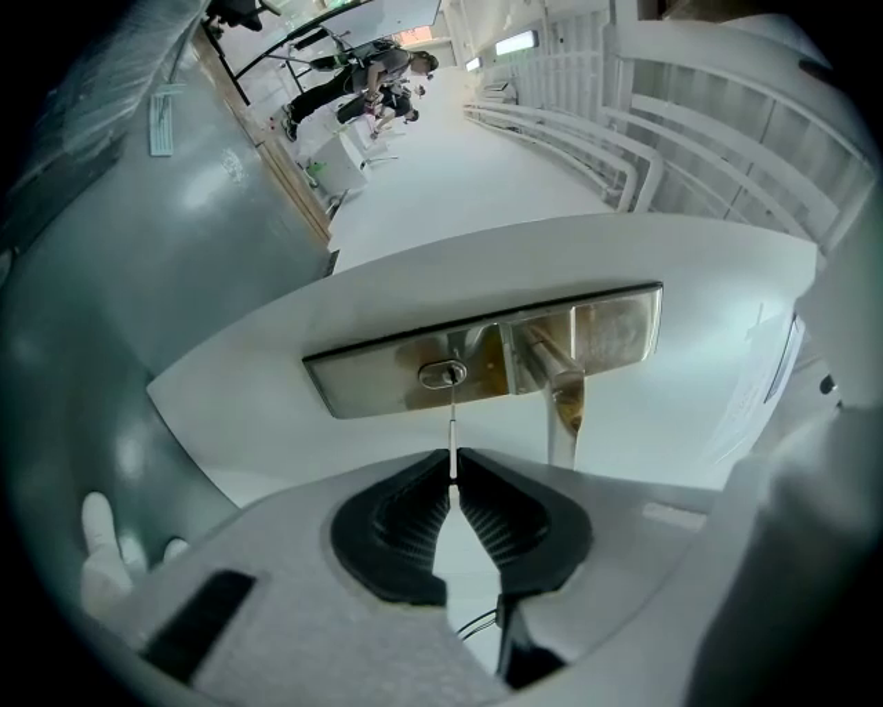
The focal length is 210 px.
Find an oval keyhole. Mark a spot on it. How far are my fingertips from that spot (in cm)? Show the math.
Where the fingertips would meet: at (458, 446), depth ≈ 11.0 cm
Oval keyhole: at (442, 373), depth ≈ 15.2 cm
Ahead = object depth − fingertip depth = 15.2 − 11.0 = 4.2 cm
Right of the fingertips ≈ -1.0 cm
Down from the fingertips ≈ -3.7 cm
Total distance = √(ahead² + right² + down²) = √(4.2² + (-1.0)² + (-3.7)²) = 5.7 cm
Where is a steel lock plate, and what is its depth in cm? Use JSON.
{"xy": [484, 361], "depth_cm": 14.7}
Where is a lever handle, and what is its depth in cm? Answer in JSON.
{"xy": [559, 380], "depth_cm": 10.4}
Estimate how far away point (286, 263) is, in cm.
102.4
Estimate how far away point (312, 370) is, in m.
0.164
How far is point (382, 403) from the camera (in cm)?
17.0
